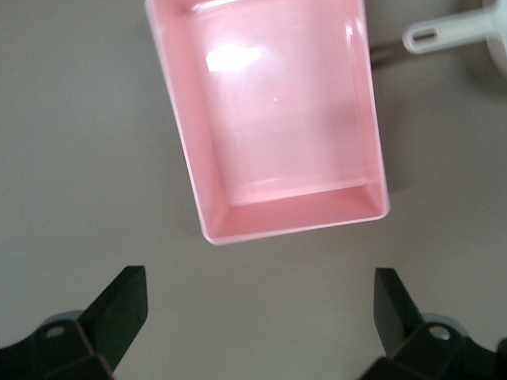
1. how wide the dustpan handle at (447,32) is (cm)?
3.6 centimeters
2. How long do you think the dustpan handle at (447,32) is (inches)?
4.7 inches
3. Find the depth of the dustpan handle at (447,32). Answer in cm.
47.0 centimeters
